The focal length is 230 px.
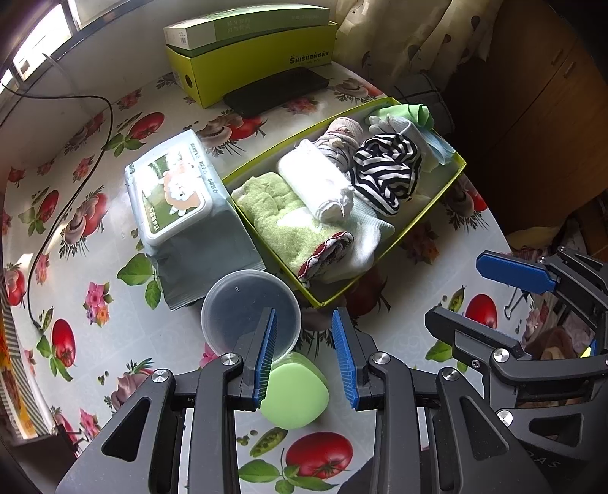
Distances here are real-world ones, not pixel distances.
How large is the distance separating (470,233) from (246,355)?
0.31 m

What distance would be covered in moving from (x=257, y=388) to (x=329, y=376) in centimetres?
15.1

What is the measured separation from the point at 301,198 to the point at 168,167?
0.13 meters

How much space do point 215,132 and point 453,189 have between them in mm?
341

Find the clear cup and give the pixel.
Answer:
(251,312)

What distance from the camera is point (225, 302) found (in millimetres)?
155

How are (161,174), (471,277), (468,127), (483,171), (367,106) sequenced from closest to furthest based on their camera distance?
(161,174) < (471,277) < (367,106) < (468,127) < (483,171)

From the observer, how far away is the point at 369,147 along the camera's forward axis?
223 millimetres

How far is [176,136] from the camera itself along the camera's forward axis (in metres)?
0.20

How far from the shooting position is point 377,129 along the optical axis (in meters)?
0.24

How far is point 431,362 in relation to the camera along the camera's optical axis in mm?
206

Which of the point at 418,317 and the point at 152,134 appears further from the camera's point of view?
the point at 152,134

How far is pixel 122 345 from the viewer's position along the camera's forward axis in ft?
0.61

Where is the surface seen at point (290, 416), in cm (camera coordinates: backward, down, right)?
(-13.3, 11.2, -0.9)

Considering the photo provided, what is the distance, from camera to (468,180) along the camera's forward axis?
10.81 inches

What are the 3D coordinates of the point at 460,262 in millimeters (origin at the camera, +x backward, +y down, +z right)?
(-242, 9, 196)

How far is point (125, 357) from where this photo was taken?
18.2cm

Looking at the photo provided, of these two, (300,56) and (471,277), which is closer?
(471,277)
